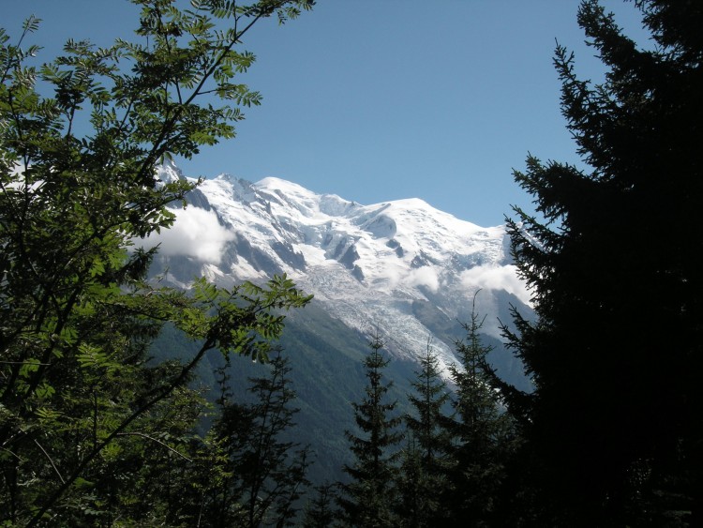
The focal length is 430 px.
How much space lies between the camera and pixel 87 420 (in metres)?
3.53

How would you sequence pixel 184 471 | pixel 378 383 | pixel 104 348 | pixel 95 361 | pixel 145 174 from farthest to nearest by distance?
pixel 378 383 → pixel 184 471 → pixel 104 348 → pixel 145 174 → pixel 95 361

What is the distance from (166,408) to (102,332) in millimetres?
9013

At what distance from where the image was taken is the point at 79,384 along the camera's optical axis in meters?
3.90

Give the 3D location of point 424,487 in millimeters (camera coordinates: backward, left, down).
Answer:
(-18703, -3169, 9733)

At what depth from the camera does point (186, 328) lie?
2938 millimetres

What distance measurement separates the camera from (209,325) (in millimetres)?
2896

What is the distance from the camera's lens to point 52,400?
3660 mm

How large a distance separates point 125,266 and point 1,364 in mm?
1159

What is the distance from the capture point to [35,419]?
3.14 metres

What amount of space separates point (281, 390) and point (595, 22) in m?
22.2

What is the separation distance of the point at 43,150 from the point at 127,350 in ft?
39.7

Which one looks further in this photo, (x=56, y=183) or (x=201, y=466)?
(x=201, y=466)

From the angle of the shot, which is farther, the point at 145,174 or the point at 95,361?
the point at 145,174

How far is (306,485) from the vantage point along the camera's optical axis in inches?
963

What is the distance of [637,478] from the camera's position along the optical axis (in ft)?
24.2

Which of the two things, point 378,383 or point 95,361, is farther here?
point 378,383

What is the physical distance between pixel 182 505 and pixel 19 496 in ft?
58.7

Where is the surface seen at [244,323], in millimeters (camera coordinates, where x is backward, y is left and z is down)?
(-2762, 691, 380)

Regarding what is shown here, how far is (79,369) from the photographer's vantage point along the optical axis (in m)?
3.59

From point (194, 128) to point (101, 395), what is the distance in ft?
8.70

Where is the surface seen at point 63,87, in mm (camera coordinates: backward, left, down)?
(-3314, 2229, -1362)

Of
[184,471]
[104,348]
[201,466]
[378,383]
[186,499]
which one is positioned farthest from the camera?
[378,383]
